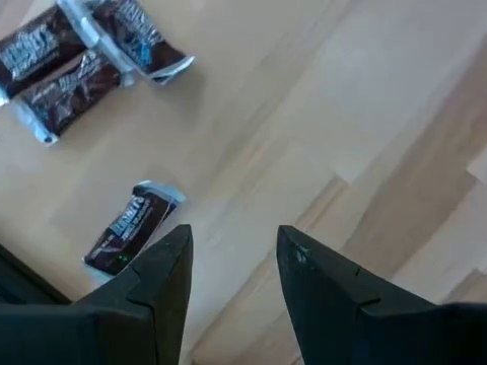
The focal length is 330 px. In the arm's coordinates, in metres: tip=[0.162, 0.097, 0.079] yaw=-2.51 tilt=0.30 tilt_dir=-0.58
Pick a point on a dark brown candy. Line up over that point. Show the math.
Dark brown candy: pixel (13, 64)
Going straight down, the gripper lands at: (242, 205)
Error right in the picture ≈ -0.137 m
Error up in the picture ≈ 0.087 m
Picture right, in the arm's axes = (cos(yaw), sin(yaw)) = (cos(-2.51), sin(-2.51)) = (-0.807, -0.590)
Picture up, in the arm's axes = (-sin(yaw), cos(yaw)) = (0.590, -0.807)
Move = error right × picture right + error up × picture up = -0.137 × (-0.807, -0.590) + 0.087 × (0.590, -0.807) = (0.162, 0.011) m
New position = tip + move = (0.162, 0.097) + (0.162, 0.011) = (0.324, 0.108) m
Distance to move = √(0.162² + 0.011²) = 0.162 m
Lined up before the move (within 0.02 m)? 0.162 ≥ 0.02, so no
